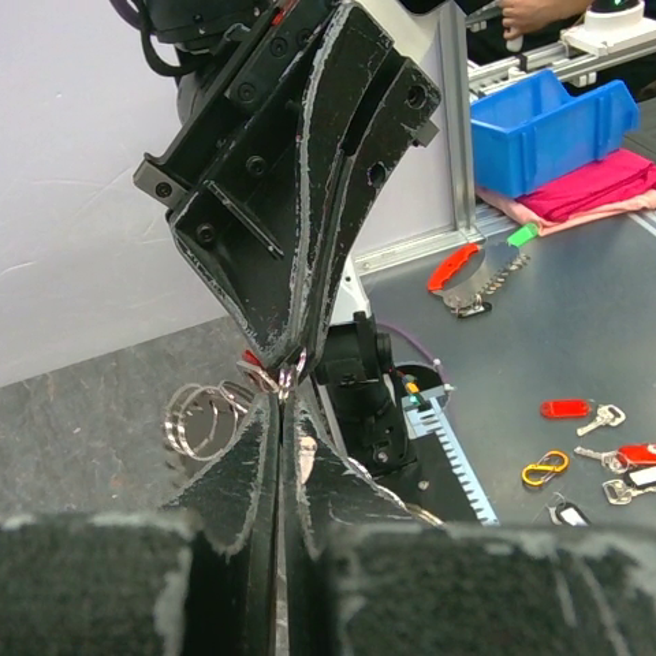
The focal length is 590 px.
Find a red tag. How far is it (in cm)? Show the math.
Pixel: (567, 409)
Edges: (540, 409), (591, 409)
Size in the image = 591 - 540 = 51 px
True size: about 5.1 cm
Depth = focal length * true size / size in the image = 590 * 5.1 / 51 = 59.0 cm
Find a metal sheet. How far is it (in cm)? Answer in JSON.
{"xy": [607, 334], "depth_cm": 70.1}
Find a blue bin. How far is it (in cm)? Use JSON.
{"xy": [547, 130], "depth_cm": 84.0}
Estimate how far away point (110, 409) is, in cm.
82.1
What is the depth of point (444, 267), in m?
0.856
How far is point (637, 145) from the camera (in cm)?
224.8
